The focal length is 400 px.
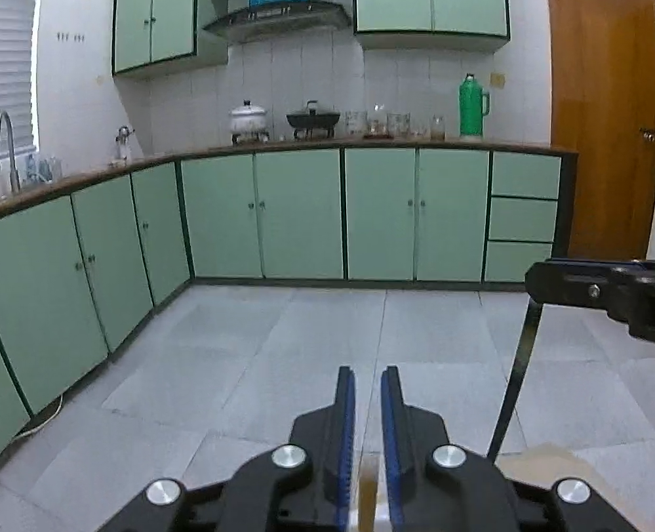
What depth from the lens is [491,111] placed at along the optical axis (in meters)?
2.270

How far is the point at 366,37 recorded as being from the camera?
76.71 inches

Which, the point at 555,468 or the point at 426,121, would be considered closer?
the point at 555,468

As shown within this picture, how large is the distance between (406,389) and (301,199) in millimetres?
1173

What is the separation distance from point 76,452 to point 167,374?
21.18 inches

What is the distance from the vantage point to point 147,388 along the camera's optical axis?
1.433 meters

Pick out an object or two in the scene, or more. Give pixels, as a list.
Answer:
- slim wooden stick (366, 529)

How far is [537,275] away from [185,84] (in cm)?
295.9

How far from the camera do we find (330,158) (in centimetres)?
202.1

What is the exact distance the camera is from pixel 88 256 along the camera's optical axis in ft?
4.852

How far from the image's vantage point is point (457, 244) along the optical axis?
6.694 feet

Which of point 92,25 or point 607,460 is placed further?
point 92,25

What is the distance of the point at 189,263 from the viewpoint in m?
2.402

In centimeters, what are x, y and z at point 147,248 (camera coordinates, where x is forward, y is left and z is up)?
(193.8, 93.3, 9.7)

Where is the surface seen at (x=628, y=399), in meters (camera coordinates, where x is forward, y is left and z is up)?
(1.125, -1.103, -0.491)

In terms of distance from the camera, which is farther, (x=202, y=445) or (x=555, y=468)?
(x=202, y=445)

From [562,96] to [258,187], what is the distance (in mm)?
2001

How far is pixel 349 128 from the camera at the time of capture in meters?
2.080
